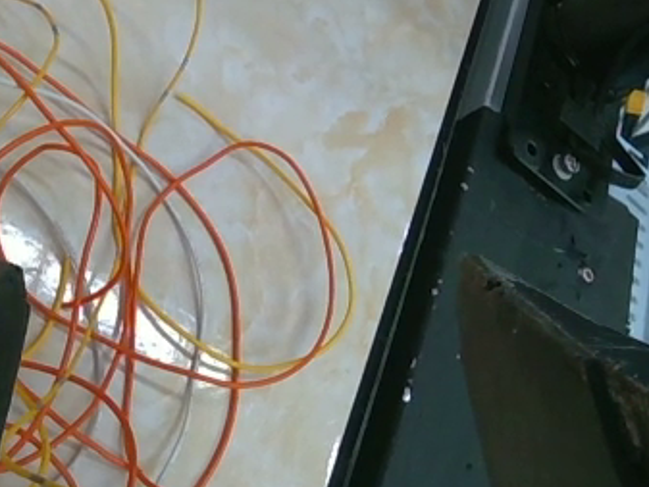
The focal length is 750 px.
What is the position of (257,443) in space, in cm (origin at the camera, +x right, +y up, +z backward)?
(-2.3, -6.6, -25.5)

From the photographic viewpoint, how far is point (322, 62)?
31.3 centimetres

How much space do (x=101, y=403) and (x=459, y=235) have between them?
174 mm

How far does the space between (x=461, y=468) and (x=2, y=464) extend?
0.570ft

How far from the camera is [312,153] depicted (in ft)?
0.978

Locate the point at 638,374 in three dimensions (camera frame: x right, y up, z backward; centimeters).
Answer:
(3.6, -1.5, -9.4)

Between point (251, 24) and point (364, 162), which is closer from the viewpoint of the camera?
point (251, 24)

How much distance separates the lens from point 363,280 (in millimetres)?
300

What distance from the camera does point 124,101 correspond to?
25.1 centimetres

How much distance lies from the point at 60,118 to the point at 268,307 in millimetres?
97

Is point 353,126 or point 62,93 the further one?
point 353,126

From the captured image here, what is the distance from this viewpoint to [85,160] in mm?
229

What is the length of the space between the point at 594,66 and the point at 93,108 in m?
0.265

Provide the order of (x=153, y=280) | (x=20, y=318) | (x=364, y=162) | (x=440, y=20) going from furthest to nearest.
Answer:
(x=440, y=20) > (x=364, y=162) > (x=153, y=280) > (x=20, y=318)

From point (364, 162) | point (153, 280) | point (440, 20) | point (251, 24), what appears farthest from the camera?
point (440, 20)

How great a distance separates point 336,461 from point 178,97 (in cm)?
14.1

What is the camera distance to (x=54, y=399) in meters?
0.216

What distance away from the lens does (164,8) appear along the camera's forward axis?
0.885 feet

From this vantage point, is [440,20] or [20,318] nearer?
[20,318]

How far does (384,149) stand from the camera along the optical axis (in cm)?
32.3

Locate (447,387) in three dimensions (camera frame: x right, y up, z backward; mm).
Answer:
(47, -56, -310)

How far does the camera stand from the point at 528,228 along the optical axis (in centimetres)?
36.1

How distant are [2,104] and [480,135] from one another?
8.65 inches
